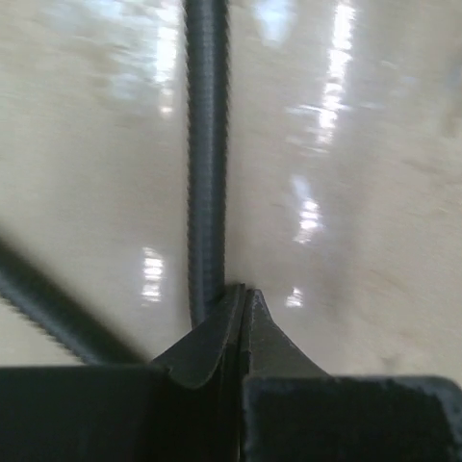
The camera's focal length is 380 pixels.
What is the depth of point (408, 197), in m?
0.146
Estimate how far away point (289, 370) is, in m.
0.074
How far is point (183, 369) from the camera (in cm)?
7.3
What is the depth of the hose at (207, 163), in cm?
13.0
